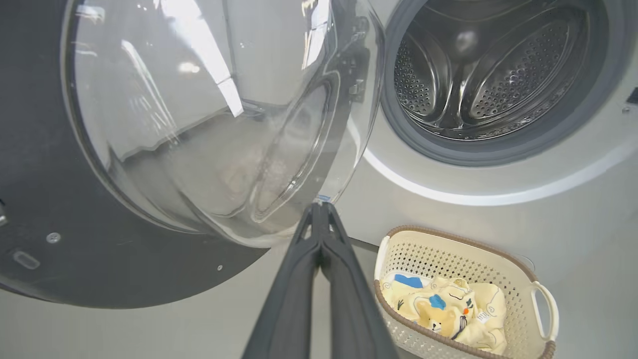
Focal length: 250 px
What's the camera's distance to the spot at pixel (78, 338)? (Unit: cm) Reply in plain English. 46.3cm.
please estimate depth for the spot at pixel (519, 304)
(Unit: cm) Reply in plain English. The depth is 44.3cm.
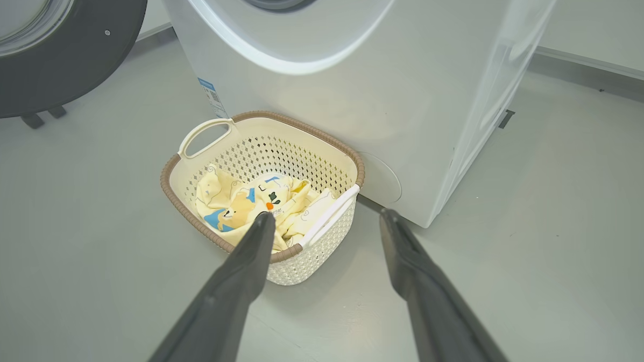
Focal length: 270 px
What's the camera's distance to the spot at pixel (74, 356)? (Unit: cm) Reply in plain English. 39.0cm.
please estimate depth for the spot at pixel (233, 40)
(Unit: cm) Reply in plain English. The depth is 45.2cm.
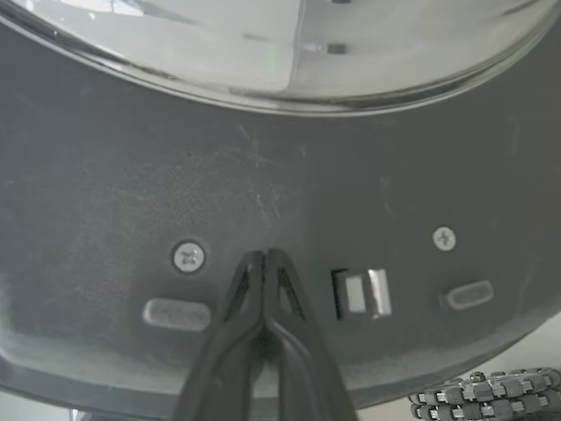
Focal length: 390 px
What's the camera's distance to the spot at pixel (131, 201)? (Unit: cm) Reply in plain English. 11.4cm.
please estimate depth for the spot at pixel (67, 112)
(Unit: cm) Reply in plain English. The depth is 11.6cm.
